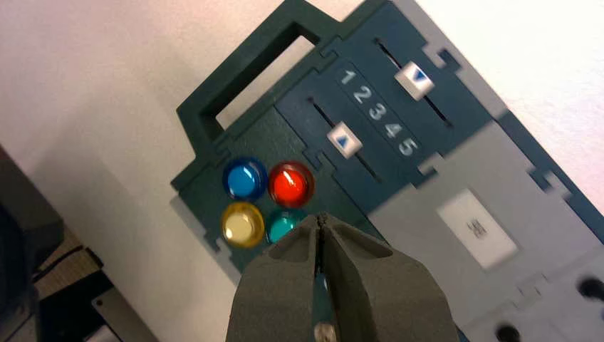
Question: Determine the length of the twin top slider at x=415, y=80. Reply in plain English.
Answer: The real-world length of the twin top slider at x=415, y=80 comes to approximately 21mm.

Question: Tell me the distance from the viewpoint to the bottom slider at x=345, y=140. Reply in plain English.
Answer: The camera is separated from the bottom slider at x=345, y=140 by 197mm.

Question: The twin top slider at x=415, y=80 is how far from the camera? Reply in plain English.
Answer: Seen from the camera, the twin top slider at x=415, y=80 lies at a depth of 180mm.

